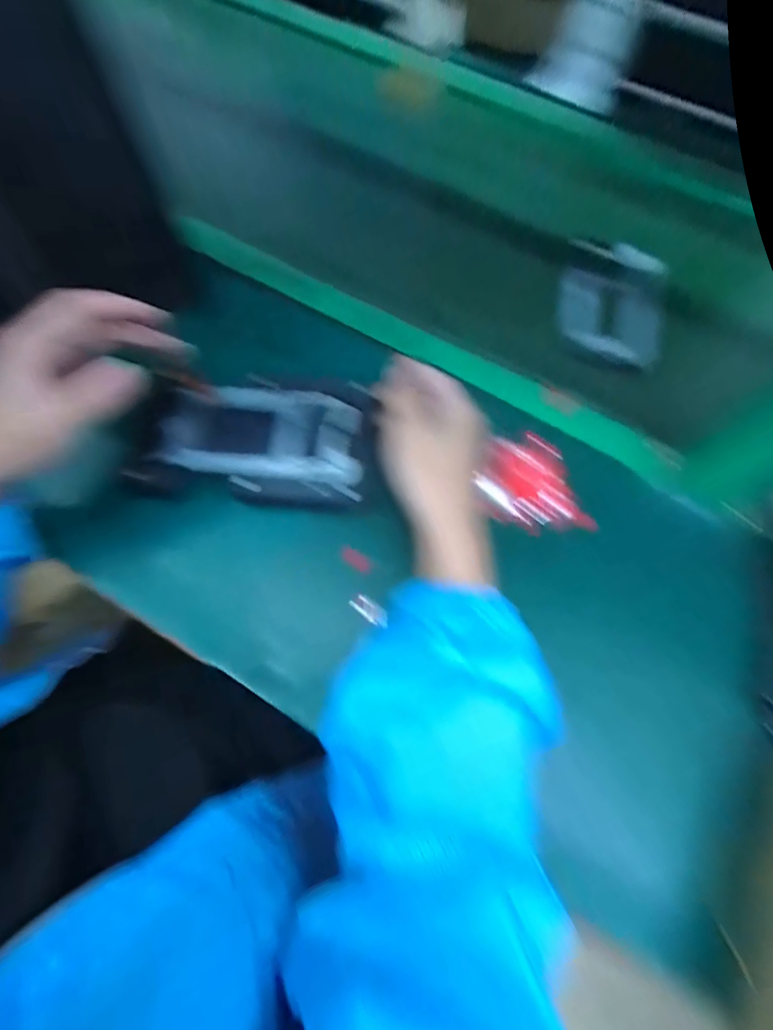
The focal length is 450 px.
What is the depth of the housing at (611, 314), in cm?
45.3
